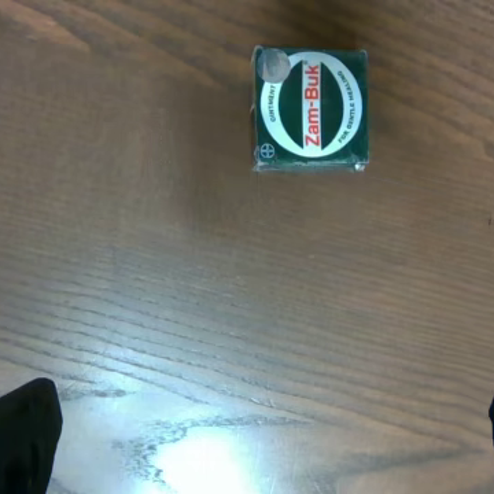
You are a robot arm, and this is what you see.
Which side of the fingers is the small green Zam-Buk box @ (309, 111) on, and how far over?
1.9 centimetres right
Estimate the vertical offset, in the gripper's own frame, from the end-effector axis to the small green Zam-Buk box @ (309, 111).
3.3 centimetres up
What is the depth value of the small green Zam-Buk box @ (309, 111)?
23.9 centimetres
